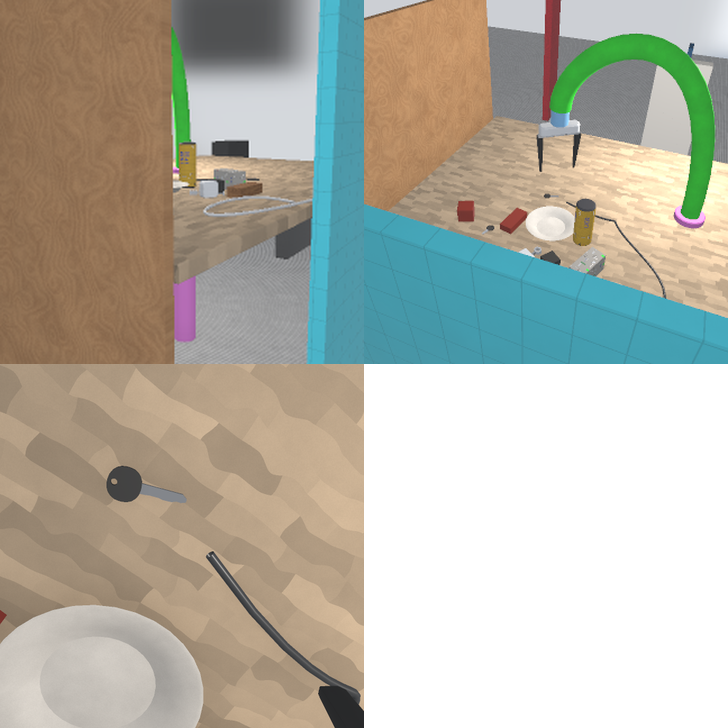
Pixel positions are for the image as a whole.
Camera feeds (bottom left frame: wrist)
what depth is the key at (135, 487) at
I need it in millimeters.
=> 208 millimeters.
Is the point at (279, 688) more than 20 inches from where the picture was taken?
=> Nope.
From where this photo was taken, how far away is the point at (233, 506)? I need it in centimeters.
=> 22 centimeters.
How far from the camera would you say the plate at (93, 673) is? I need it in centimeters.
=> 25 centimeters.
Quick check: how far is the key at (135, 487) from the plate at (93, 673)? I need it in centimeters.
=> 14 centimeters.
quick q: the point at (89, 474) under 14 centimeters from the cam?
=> Nope.
